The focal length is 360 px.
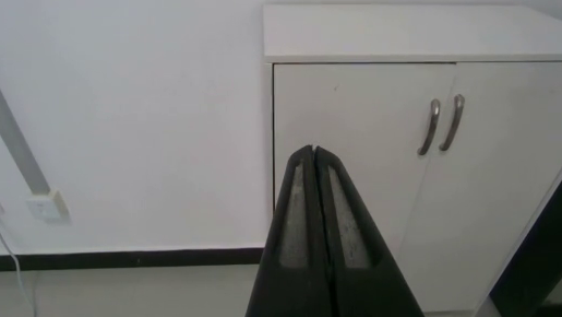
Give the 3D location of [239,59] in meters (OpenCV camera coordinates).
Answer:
(-0.096, -0.227, 0.830)

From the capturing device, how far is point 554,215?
0.886 meters

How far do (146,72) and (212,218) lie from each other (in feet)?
1.598

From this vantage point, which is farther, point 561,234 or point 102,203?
point 102,203

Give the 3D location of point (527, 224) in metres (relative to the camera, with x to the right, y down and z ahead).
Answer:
(0.530, 0.142, 0.747)

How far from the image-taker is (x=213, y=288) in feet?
3.809

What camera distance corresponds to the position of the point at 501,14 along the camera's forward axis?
0.713 m

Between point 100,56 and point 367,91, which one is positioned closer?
point 367,91

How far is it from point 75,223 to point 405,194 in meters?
0.989

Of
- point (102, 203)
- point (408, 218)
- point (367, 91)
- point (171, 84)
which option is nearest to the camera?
point (367, 91)

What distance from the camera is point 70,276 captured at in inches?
47.01

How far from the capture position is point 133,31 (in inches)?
30.88

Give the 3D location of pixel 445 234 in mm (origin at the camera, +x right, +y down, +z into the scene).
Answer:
(351, 162, 746)

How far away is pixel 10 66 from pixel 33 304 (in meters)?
0.764

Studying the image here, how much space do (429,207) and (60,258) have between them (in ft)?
3.827

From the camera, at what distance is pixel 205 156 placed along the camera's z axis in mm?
980

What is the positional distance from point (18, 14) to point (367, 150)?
768mm

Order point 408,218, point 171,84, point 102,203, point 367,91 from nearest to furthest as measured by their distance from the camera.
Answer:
point 367,91
point 408,218
point 171,84
point 102,203

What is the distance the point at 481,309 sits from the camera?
3.650ft

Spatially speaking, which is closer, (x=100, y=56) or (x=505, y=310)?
(x=100, y=56)

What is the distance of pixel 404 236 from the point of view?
0.739 meters

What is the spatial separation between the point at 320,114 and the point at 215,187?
0.581 metres

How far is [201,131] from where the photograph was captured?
934mm
